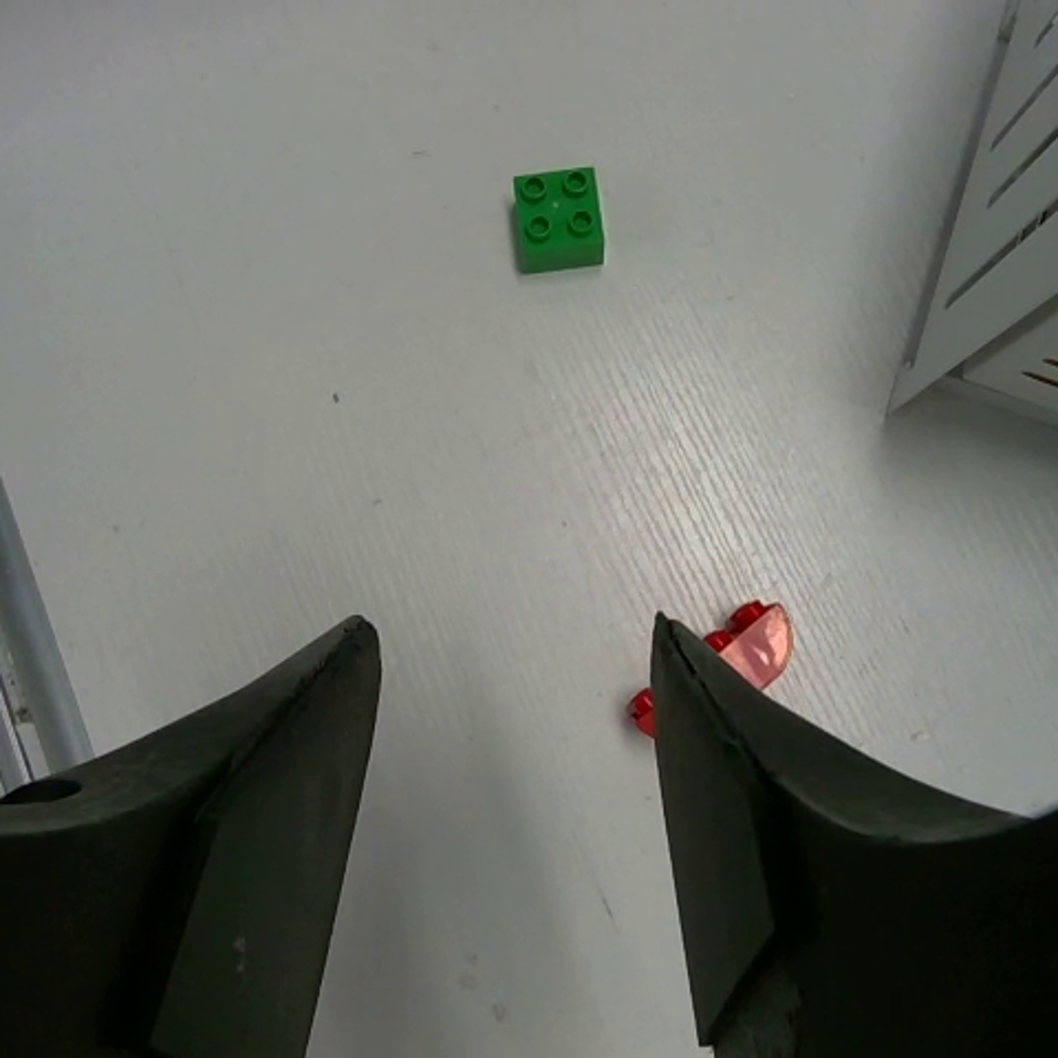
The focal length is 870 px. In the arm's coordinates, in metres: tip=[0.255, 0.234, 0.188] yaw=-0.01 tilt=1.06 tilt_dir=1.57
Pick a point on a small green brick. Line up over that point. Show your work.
Small green brick: at (556, 203)
Spot straight below the gripper: (538, 669)
Gap right in the picture ≈ 0.005 m
Gap up in the picture ≈ 0.174 m
Picture right, in the arm's axes = (cos(yaw), sin(yaw)) = (cos(-0.01), sin(-0.01)) = (1.000, -0.010)
Picture up, in the arm's axes = (-sin(yaw), cos(yaw)) = (0.010, 1.000)
Move = gap right · picture right + gap up · picture up = 0.005 · (1.000, -0.010) + 0.174 · (0.010, 1.000) = (0.007, 0.174) m
New position = tip + move = (0.255, 0.234) + (0.007, 0.174) = (0.262, 0.408) m
Distance to move = √(0.007² + 0.174²) = 0.174 m
Lined up to begin with (within 0.02 m)? 0.174 ≥ 0.02, so no
